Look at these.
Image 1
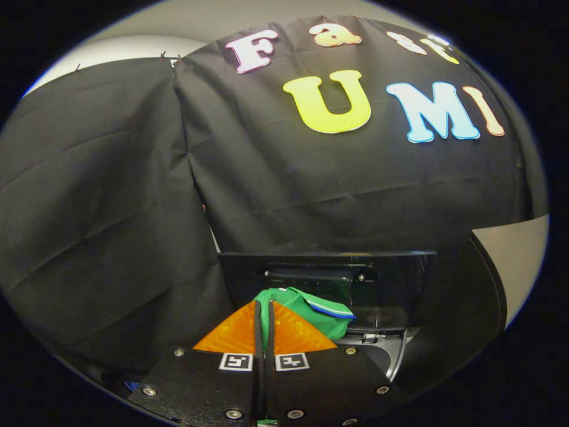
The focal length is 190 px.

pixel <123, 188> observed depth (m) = 0.509
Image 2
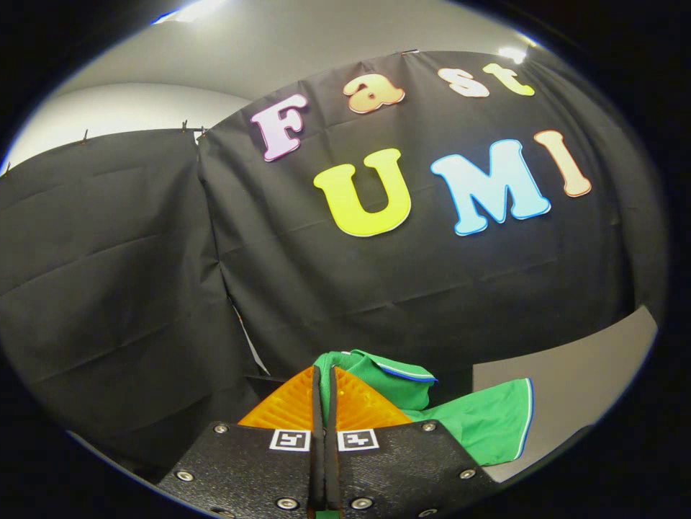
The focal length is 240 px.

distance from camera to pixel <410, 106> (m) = 0.674
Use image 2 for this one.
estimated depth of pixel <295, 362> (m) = 0.842
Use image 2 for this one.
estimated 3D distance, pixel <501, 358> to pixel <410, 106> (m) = 1.141
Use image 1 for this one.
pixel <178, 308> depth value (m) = 0.615
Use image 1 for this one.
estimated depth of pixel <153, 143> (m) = 0.594
